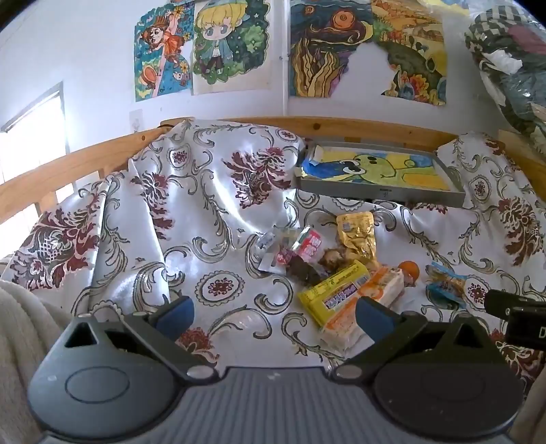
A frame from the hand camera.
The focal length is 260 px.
[request] Estimate how far from the lens pixel 157,218 is. Give it in metres. Leave out the unit.
[reply] 0.378
[request] In this picture, how far from the camera is the red-and-white sachet located at 308,244, in metres? Leave out the unit.
[reply] 0.376
[request] Tell me how far it is between pixel 87,177 and the blue-edged packet located at 443,281. Give it in metres. Leave out the unit.
[reply] 0.680
[request] Who's closer to the camera, the orange ball located at 409,269 or the wooden rail located at 318,126?
[reply] orange ball
